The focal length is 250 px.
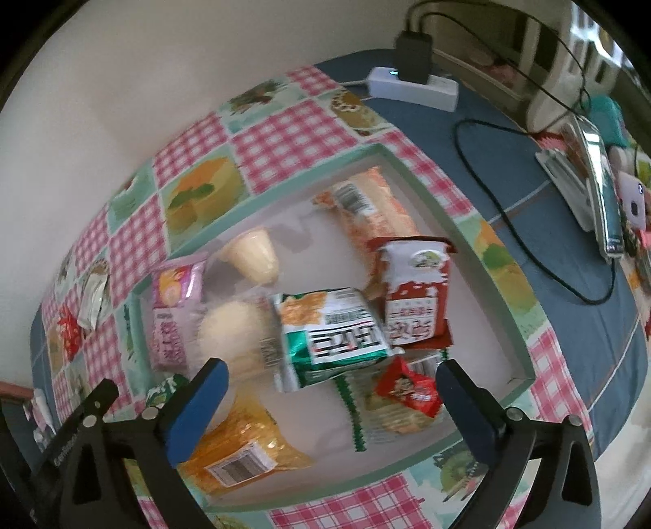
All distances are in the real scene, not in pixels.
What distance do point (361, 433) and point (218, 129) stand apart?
38.7 centimetres

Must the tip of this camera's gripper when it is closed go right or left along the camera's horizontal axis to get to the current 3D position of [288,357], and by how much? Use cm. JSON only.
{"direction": "left", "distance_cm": 2.3}

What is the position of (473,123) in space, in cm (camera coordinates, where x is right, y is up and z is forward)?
(17.5, 19.8, 21.8)

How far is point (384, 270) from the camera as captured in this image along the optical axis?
0.14 m

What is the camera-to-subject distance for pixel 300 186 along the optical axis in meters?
0.20

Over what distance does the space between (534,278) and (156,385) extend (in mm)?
357

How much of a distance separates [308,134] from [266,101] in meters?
0.11

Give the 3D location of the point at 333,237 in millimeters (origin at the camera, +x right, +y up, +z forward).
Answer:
(3, 41, 203)

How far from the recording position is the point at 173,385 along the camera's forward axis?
15.9 cm

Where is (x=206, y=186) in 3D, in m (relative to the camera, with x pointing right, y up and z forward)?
(-0.145, 0.117, 0.252)

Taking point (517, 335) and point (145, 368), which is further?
point (145, 368)

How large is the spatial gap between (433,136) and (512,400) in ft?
0.85

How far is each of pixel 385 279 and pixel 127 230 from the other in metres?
0.35

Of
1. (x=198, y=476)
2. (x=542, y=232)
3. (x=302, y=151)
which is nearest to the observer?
(x=198, y=476)

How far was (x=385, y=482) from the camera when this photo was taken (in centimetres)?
14.3

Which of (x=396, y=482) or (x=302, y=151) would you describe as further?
(x=302, y=151)

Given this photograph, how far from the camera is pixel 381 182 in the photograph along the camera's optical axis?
0.17 metres

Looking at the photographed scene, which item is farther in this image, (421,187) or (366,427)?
(421,187)

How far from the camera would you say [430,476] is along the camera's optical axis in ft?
0.45

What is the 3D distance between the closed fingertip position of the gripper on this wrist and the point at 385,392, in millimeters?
43

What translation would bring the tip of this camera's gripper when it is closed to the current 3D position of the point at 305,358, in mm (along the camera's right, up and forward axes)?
(-14, -2, 0)

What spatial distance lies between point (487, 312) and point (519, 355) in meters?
0.04

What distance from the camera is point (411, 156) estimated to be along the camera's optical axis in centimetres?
21.6

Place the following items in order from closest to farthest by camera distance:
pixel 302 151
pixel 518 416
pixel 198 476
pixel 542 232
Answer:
pixel 518 416 < pixel 198 476 < pixel 542 232 < pixel 302 151

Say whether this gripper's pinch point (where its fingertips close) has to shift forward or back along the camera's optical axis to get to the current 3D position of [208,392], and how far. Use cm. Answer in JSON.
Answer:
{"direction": "back", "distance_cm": 4.5}

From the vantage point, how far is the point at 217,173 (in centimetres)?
25.5

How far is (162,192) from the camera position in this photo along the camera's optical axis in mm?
265
